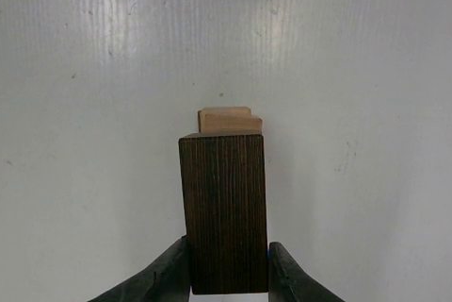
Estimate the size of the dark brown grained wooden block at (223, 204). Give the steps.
Actual size: about 5.9 cm
Edges: (220, 134), (227, 292)
Size in pixels = sqrt((227 - 220)^2 + (292 - 134)^2) = 158 px
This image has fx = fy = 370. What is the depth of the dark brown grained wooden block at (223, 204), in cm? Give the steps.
Depth = focal length * actual size / size in pixels = 370 * 5.9 / 158 = 13.8 cm
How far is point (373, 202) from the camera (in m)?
0.317
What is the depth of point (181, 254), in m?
0.125
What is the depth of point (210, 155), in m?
0.129
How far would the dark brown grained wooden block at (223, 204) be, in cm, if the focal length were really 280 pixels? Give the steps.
Depth = focal length * actual size / size in pixels = 280 * 5.9 / 158 = 10.5 cm
